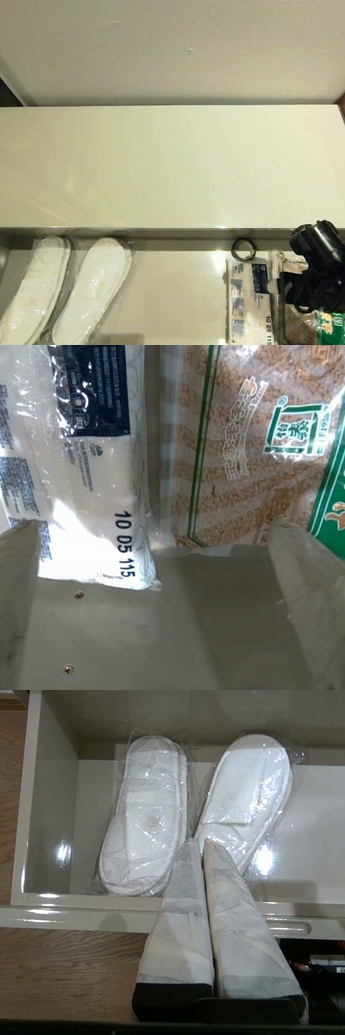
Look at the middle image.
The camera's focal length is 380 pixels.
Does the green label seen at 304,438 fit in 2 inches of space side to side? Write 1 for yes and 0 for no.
1

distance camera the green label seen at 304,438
0.198 meters

